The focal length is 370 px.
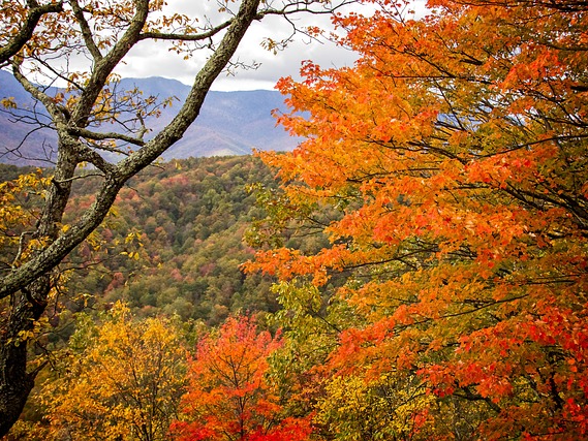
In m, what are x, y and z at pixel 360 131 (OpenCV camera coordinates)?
(0.63, -0.85, 3.56)

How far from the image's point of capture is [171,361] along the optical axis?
14274mm

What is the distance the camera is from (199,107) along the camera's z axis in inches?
119

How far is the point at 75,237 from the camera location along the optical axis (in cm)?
287

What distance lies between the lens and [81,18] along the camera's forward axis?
3.62 metres

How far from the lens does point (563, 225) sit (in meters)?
3.67

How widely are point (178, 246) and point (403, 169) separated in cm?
6314

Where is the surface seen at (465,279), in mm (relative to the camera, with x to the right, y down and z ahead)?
(1849, 636, 4054)

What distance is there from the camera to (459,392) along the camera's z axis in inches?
270

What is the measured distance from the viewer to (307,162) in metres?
4.52

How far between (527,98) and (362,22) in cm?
214

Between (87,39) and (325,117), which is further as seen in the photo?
(325,117)

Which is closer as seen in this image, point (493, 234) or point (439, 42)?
point (493, 234)

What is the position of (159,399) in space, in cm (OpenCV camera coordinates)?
(-415, 551, 1140)

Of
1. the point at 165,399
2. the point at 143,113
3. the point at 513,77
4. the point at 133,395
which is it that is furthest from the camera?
the point at 165,399

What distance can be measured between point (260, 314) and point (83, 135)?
3732 cm

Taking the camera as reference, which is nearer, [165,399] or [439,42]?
[439,42]

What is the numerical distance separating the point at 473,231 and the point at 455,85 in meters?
2.44

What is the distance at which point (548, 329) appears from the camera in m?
3.03

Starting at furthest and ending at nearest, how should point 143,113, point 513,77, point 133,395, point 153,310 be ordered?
1. point 153,310
2. point 133,395
3. point 143,113
4. point 513,77

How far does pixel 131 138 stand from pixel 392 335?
3758 millimetres

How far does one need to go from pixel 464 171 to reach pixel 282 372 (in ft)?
16.0

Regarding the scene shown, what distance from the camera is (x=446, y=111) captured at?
4728mm
